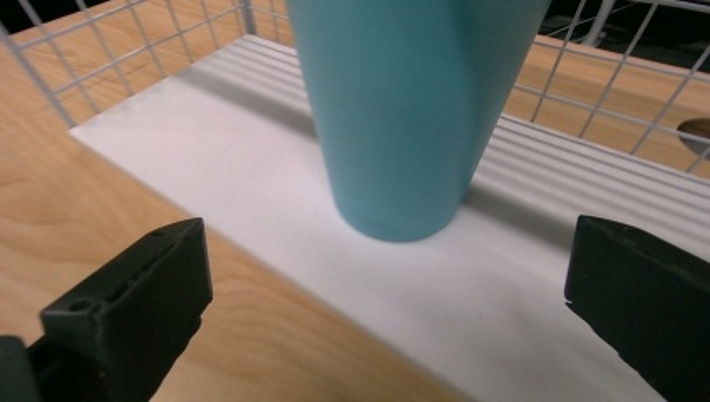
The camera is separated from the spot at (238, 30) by 33.7 centimetres.
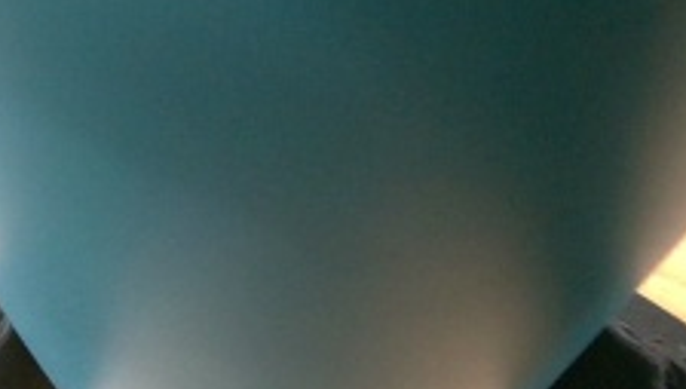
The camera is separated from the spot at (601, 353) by 8.1 centimetres.
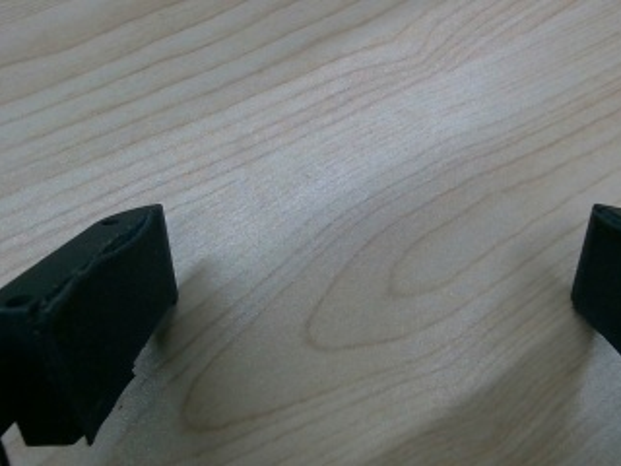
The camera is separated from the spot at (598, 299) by 7.7 centimetres.
